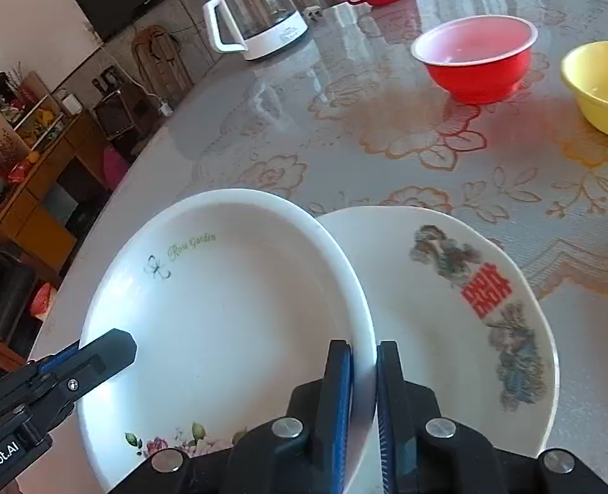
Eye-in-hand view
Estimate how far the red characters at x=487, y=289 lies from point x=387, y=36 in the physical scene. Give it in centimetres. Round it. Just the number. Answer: 46
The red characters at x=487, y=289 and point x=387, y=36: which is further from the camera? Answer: point x=387, y=36
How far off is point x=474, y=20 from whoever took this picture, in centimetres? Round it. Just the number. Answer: 31
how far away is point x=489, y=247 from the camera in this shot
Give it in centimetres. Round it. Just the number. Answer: 16
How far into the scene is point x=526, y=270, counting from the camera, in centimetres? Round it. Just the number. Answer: 19
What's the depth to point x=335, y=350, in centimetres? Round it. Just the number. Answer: 11
